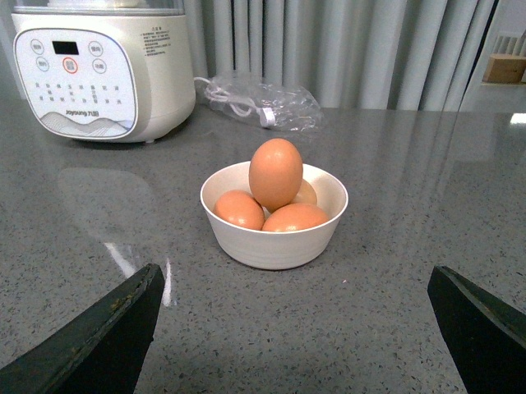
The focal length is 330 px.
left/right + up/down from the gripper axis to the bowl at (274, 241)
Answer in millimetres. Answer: You'd move 1 mm left and 68 mm down.
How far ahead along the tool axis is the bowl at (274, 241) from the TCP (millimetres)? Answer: 106 mm ahead.
